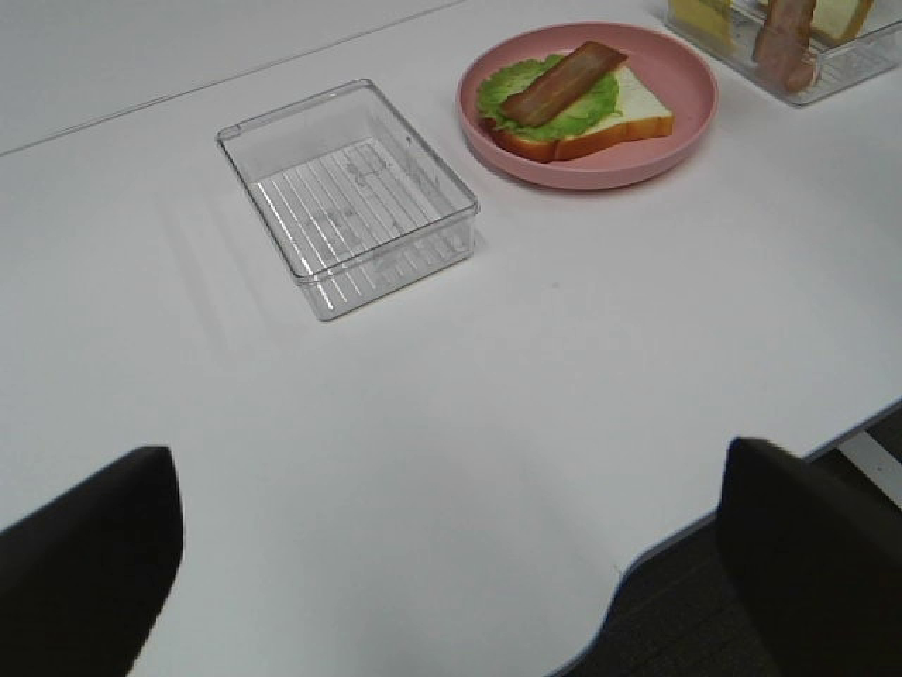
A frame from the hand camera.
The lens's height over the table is 356 millimeters.
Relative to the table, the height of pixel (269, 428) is 0 millimeters.
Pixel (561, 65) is 36 millimeters above the table.
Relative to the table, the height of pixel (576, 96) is 32 millimeters.
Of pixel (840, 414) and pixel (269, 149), pixel (269, 149) is higher.
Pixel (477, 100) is 19 millimeters above the table.
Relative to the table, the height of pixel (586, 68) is 37 millimeters.
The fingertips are 244 millimeters off the table.
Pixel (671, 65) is 21 millimeters above the table.
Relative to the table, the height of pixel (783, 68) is 27 millimeters.
